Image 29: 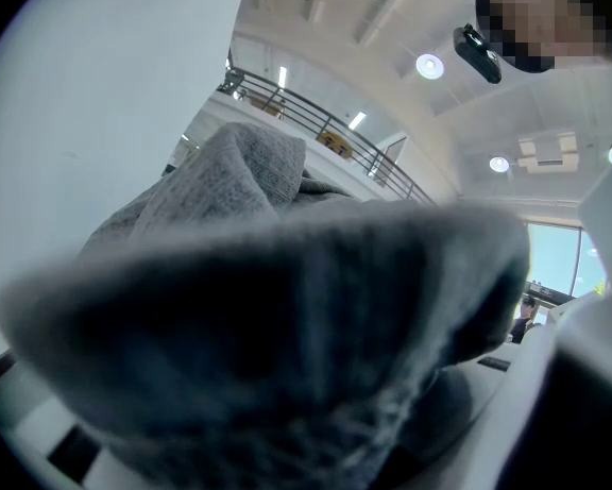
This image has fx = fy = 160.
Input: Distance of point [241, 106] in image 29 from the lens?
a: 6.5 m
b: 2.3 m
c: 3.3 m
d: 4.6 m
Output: b
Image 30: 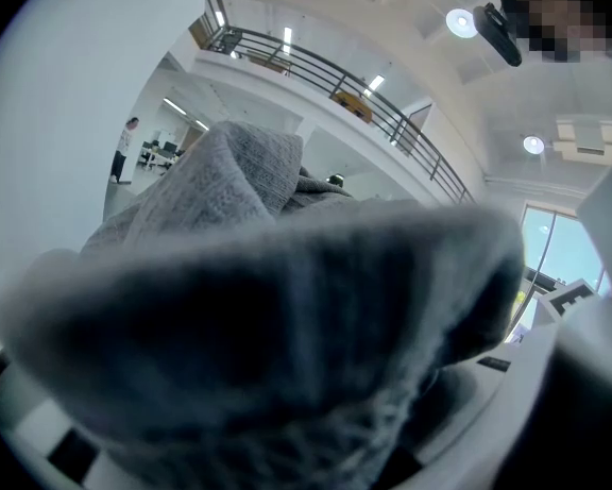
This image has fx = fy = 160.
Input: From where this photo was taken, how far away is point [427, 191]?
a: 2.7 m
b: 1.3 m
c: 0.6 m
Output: a
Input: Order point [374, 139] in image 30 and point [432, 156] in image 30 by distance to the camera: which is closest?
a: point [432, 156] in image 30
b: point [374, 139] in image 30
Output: b
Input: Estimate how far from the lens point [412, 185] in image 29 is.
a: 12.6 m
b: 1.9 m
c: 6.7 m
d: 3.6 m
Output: d
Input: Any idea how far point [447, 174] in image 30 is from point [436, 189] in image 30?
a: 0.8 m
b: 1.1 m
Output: a
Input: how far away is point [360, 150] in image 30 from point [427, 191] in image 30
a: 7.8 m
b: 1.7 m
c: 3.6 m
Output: b
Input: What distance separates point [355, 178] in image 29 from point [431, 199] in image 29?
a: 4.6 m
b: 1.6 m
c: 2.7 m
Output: c
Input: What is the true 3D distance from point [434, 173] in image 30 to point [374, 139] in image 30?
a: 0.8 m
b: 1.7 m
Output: b
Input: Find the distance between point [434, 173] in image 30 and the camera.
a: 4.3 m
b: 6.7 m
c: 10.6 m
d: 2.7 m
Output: d
